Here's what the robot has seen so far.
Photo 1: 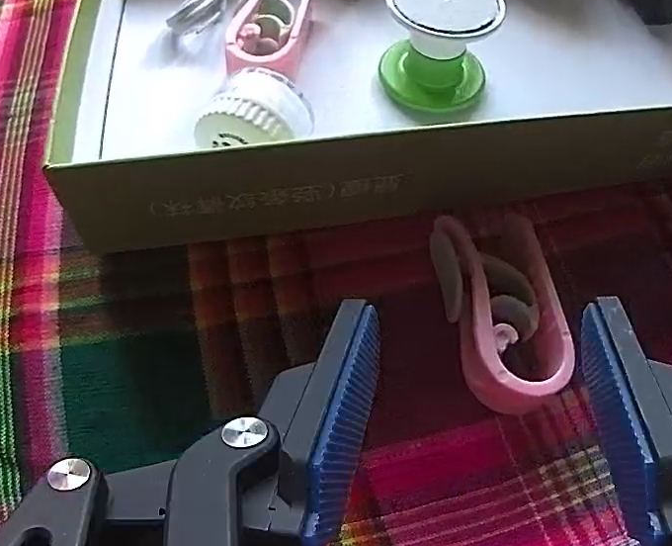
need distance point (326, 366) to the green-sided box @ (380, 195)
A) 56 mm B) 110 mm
A)
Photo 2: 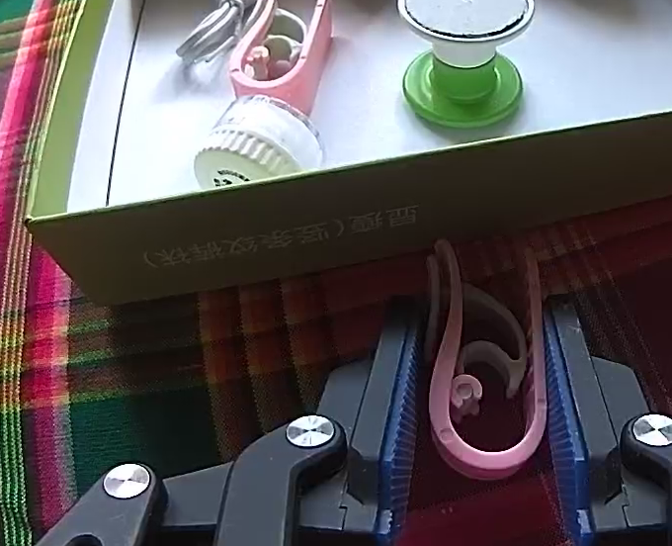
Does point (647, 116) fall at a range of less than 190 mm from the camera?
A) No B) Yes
B)
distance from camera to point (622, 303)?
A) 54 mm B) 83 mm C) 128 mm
C)
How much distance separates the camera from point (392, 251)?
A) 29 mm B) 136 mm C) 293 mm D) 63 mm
B)
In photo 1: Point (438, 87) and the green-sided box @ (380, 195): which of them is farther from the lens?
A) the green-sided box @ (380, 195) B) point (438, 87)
B)
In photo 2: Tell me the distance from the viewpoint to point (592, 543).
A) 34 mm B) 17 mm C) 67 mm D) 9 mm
C)
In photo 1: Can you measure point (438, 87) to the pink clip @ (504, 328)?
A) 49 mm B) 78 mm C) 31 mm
B)
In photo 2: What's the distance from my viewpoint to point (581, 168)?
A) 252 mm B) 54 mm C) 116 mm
C)
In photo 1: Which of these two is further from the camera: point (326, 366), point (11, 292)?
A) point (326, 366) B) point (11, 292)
B)
